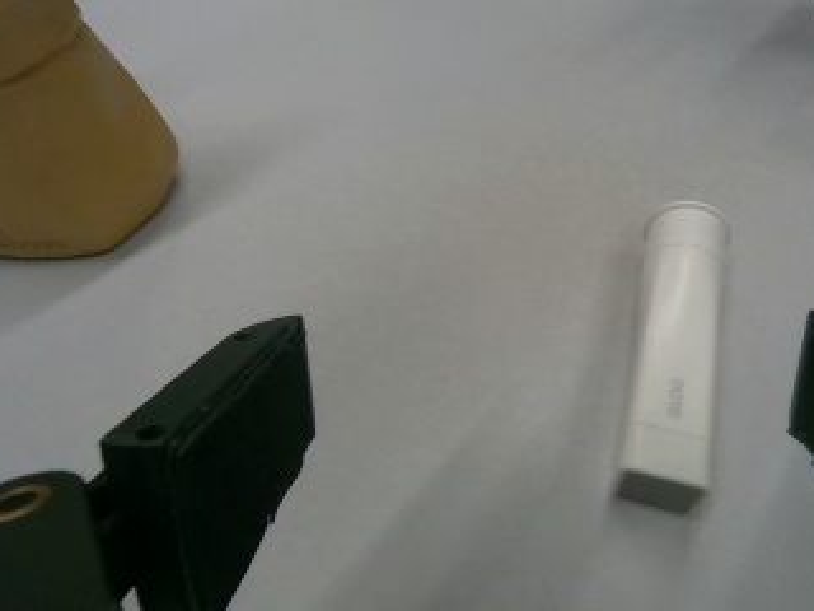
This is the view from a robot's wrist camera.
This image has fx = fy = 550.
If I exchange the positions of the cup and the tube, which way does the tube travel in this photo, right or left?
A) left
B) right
A
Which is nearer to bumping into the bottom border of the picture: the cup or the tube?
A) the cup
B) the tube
B
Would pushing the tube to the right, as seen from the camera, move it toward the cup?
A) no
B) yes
A
